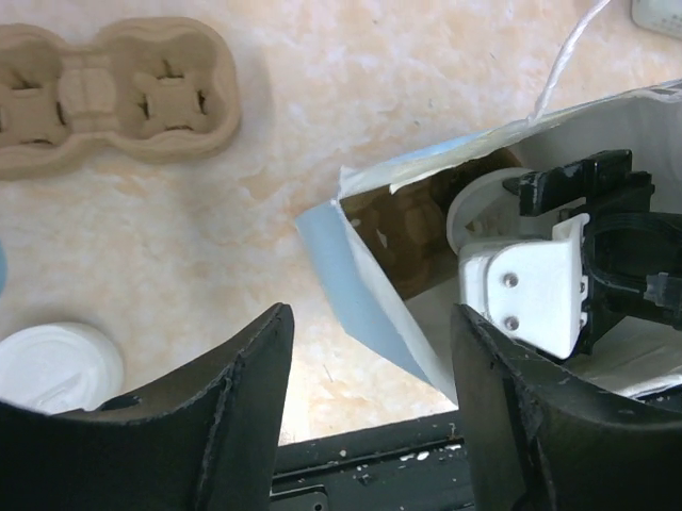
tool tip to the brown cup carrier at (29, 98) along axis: 0.247 m
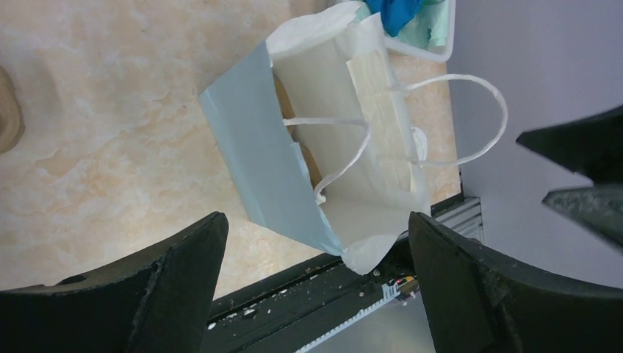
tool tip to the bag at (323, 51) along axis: 0.258 m
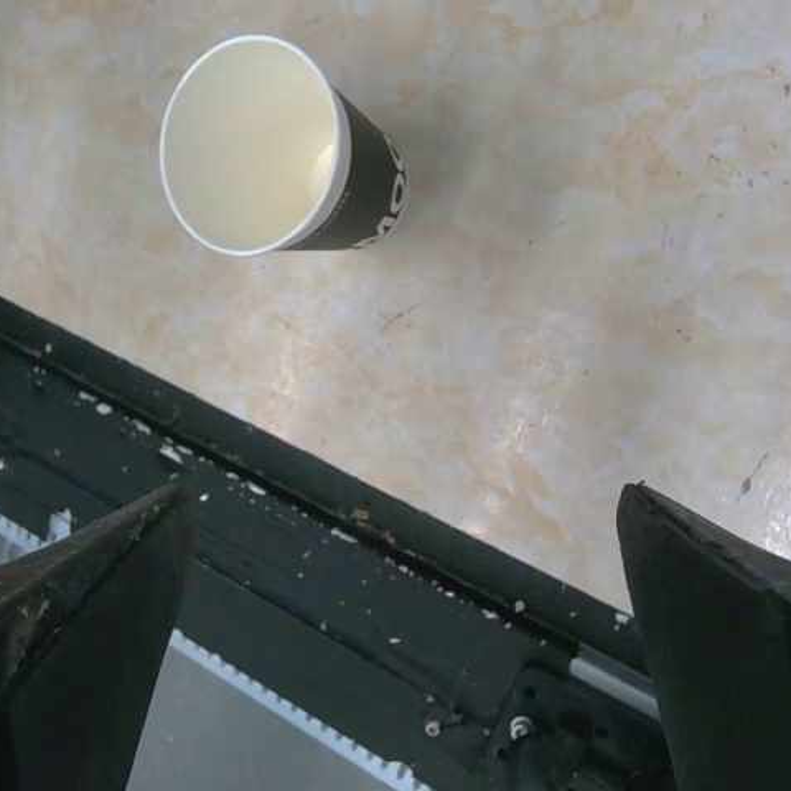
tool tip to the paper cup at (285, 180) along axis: 0.264 m
